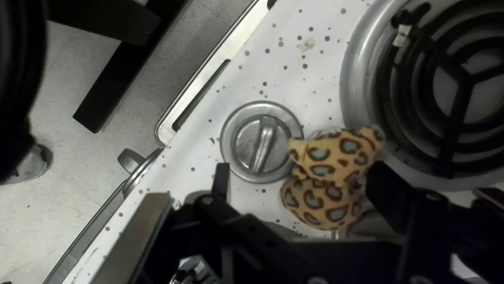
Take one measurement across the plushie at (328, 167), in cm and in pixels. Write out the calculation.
Actual size ≈ 5.7 cm
Edges: (308, 225), (341, 130)
Size in pixels = √((341 − 308)² + (225 − 130)²) = 101 px
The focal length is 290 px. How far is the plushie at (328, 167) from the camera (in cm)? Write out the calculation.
Depth = focal length × actual size / size in pixels = 290 × 5.7 / 101 = 16.4 cm
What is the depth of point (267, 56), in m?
0.178
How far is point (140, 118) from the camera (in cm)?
77.3
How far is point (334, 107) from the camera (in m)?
0.182
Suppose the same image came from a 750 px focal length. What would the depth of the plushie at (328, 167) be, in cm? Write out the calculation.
Depth = focal length × actual size / size in pixels = 750 × 5.7 / 101 = 42.3 cm
